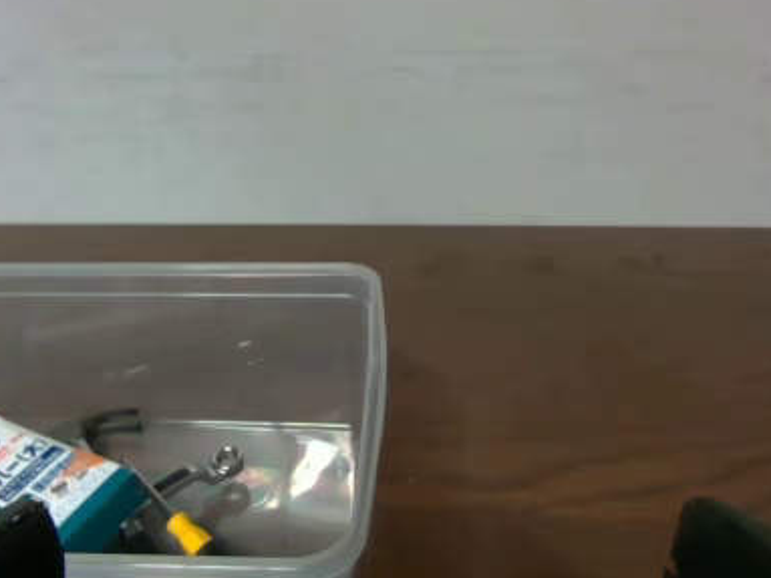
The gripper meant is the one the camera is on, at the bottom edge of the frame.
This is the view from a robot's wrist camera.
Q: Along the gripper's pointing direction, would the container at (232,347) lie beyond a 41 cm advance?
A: No.
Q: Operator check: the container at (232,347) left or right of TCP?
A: Left.
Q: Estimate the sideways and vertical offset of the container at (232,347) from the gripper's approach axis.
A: Left by 6.9 cm, down by 9.5 cm.
